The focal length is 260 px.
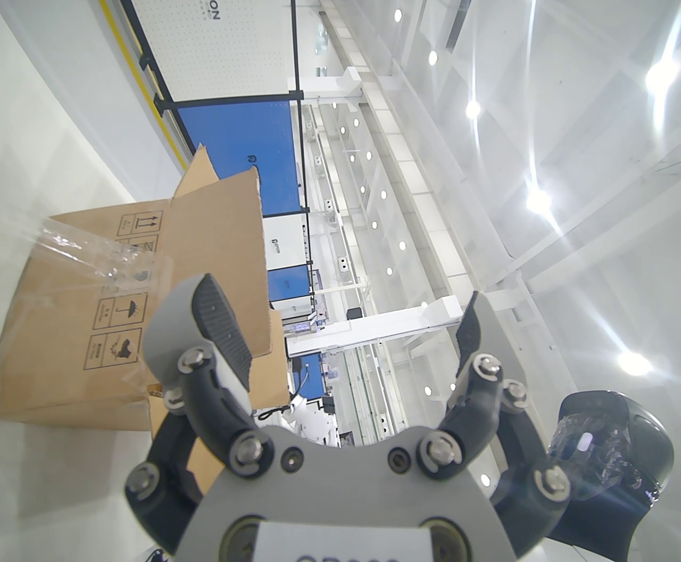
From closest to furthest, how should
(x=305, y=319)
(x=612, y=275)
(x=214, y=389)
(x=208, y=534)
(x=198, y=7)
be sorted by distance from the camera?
(x=208, y=534) < (x=214, y=389) < (x=198, y=7) < (x=612, y=275) < (x=305, y=319)

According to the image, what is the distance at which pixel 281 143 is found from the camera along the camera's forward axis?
8.025 feet

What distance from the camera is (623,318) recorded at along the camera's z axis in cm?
306.9

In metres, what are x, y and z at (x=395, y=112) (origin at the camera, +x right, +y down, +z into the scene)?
(1.210, -4.302, 6.374)

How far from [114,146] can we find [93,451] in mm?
1788

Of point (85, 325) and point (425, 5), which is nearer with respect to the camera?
point (85, 325)

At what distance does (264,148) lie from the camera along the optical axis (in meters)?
2.449

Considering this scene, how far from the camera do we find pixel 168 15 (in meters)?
1.488

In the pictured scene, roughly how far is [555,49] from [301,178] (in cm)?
391.4

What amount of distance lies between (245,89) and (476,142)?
171.45 inches

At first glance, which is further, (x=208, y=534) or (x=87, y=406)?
(x=87, y=406)

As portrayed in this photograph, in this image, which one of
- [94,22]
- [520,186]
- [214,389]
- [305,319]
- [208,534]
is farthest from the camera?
[305,319]

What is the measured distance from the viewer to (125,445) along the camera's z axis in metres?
0.358

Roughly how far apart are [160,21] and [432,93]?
5.525 m

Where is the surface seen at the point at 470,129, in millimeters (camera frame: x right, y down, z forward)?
(2336, -2885, 4742)

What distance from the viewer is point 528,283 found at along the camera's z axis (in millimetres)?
4358

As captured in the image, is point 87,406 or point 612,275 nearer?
point 87,406

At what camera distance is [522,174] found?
13.193ft

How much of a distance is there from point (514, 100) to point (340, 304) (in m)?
5.794

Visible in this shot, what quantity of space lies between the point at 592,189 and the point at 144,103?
492.6 cm

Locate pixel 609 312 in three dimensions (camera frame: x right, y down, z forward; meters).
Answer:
(3.545, 0.438, 3.217)

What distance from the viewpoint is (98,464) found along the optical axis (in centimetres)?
29.7

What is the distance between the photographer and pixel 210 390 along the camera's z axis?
0.074 m
